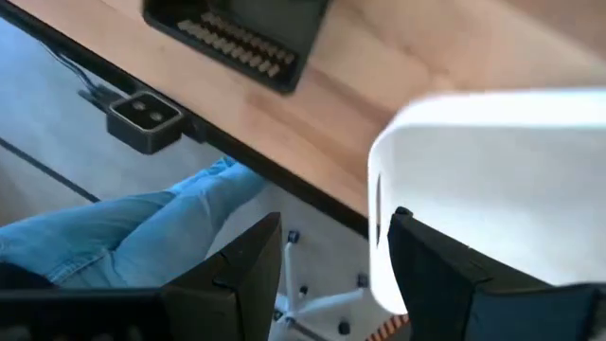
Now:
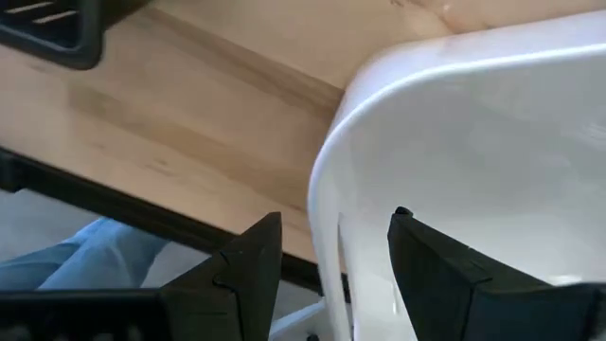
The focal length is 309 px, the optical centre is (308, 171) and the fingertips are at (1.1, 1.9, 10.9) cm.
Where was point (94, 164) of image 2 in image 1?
[248, 134]
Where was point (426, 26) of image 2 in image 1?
[445, 85]
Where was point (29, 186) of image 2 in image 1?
[210, 141]
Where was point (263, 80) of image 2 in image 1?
[351, 101]
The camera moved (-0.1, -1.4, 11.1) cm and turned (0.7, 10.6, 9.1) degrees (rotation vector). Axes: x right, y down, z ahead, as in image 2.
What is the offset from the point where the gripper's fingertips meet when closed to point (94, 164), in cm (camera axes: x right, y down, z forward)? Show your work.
Same point in image 1: (248, 134)
Lens distortion: small
Without the rotation = (248, 134) rotated by (-0.7, -10.6, -9.1) degrees = (181, 151)
Parallax in x = 181 - 94 = 87 px
Pixels from centre = 181 - 308 = -127 px
Depth = (focal length * move right - pixels from centre * move ahead) / parallax = (309 * (-0.1) - (-127) * 11.1) / 87 = (-30.9 - (-1409.7)) / 87 = 1378.8 / 87 = 15.8 cm
Right of the camera ≈ -11.1 cm
Down from the camera ≈ -0.4 cm
From the fingertips = (right, down, depth) - fingertips = (-11.1, -0.4, 15.8) - (1.1, 1.9, 10.9) = (-12.2, -2.3, 4.9) cm
If I closed now, would that point be between the fingertips? no
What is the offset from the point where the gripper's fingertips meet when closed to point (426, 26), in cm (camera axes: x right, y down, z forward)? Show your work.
Same point in image 1: (445, 85)
Lens distortion: small
Without the rotation = (445, 85) rotated by (-0.7, -10.6, -9.1) degrees = (367, 79)
Parallax in x = 367 - 426 = -59 px
Pixels from centre = 367 - 308 = 59 px
Depth = (focal length * move right - pixels from centre * move ahead) / parallax = (309 * (-0.1) - 59 * 11.1) / (-59) = (-30.9 - 654.9) / (-59) = -685.8 / (-59) = 11.6 cm
Right of the camera = (x - centre x) * depth / focal length = (426 - 308) * 11.6 / 309 = 4.4 cm
Down from the camera = (y - centre y) * depth / focal length = (26 - 171) * 11.6 / 309 = -5.4 cm
From the fingertips = (right, down, depth) - fingertips = (4.4, -5.4, 11.6) - (1.1, 1.9, 10.9) = (3.3, -7.3, 0.7) cm
If I closed now, would that point be between the fingertips? no
